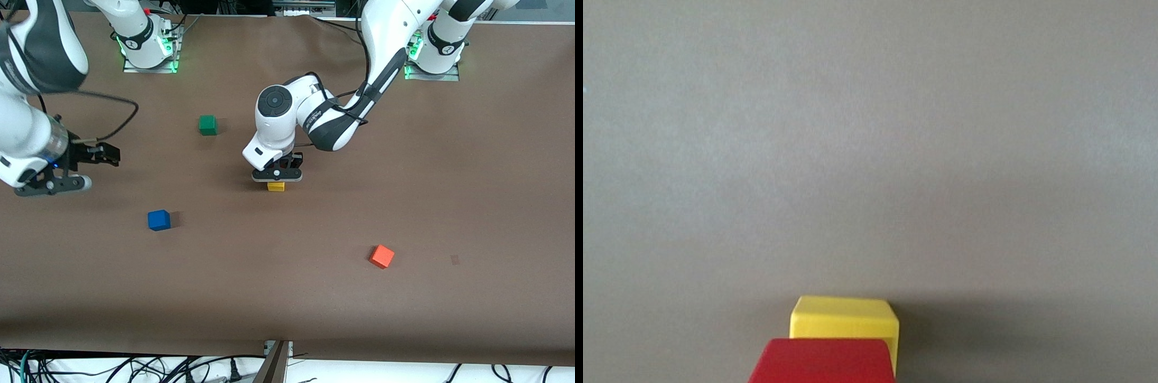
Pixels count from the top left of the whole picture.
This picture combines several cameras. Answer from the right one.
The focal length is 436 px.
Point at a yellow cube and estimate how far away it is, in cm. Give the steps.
Pixel: (845, 317)
Endpoints: (796, 304), (898, 340)
Size in pixels = √((898 - 796)² + (340 - 304)²) = 108 px
Real size ≈ 5.2 cm
Distance from the camera = focal length · real size / size in pixels = 436 · 5.2 / 108 = 21.0 cm
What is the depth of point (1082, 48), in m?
0.229
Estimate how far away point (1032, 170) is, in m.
0.235
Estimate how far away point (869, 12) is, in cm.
22.5
